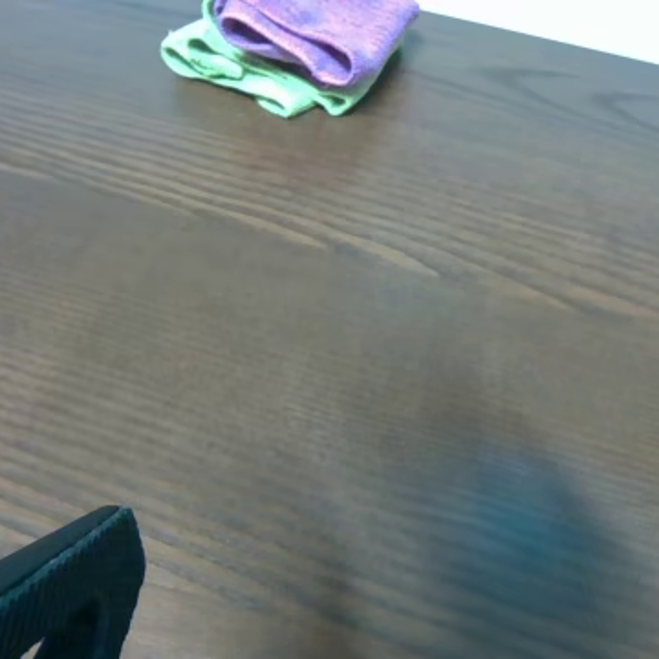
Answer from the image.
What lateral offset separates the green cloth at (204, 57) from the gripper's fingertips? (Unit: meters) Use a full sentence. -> In the left-right direction, the green cloth at (204, 57) is displaced from the claw by 0.136 m left.
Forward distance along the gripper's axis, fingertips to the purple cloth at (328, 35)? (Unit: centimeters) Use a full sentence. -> In the gripper's forward direction, the gap from the tips to the purple cloth at (328, 35) measures 34.3 cm.
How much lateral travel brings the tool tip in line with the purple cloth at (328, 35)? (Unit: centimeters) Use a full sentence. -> To line the gripper up with the purple cloth at (328, 35), it needs to move 5.0 cm left.
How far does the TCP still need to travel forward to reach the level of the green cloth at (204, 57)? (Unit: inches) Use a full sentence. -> In the gripper's forward direction, the gap from the tips to the green cloth at (204, 57) measures 14.2 in.
